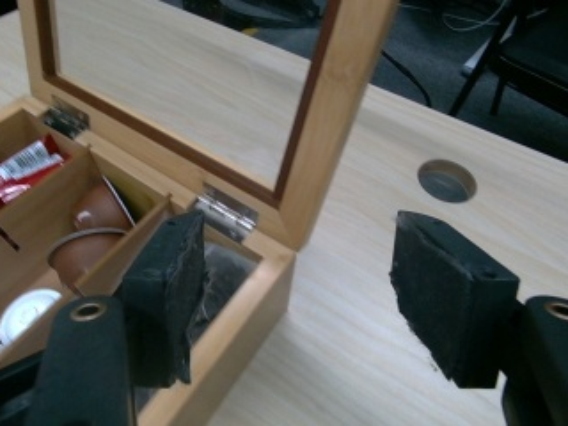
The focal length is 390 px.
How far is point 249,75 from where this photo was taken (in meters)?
0.183

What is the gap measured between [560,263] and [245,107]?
26.3cm

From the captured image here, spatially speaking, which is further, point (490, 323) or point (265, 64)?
point (265, 64)

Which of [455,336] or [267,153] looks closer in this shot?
[455,336]

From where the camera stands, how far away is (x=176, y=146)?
0.721 feet

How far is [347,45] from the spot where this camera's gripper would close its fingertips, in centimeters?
8.2

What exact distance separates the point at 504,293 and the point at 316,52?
0.391 feet

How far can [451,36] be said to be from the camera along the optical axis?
1.651m

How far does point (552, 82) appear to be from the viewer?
2.715 feet

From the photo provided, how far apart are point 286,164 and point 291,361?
129 millimetres

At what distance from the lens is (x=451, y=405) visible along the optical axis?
0.764 ft

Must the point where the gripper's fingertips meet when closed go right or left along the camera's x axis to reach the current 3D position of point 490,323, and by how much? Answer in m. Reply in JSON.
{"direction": "right", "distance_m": 0.034}

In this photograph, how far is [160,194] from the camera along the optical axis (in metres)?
0.220

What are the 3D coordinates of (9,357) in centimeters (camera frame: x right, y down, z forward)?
(-12.2, 6.5, 16.5)

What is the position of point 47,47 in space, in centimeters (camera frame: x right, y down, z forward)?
(-15.6, -10.9, 24.4)

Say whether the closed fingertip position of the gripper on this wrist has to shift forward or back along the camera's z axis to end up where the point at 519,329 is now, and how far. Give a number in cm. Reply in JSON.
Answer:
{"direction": "back", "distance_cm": 4.5}

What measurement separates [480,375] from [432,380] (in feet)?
0.617

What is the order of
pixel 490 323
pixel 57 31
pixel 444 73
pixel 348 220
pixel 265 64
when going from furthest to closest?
1. pixel 444 73
2. pixel 348 220
3. pixel 57 31
4. pixel 265 64
5. pixel 490 323

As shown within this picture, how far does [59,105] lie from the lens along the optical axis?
256 mm

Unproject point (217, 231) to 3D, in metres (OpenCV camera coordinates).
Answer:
(-0.037, 0.010, 0.210)

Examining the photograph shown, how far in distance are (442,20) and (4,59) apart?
5.881ft

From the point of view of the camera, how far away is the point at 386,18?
140 millimetres

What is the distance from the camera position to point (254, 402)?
227 mm

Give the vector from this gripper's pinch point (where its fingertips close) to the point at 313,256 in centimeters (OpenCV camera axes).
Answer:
(1.8, 2.6, 17.5)

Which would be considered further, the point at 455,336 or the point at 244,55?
the point at 244,55

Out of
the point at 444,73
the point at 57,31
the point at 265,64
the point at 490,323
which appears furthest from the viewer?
the point at 444,73

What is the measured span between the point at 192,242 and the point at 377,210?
260mm
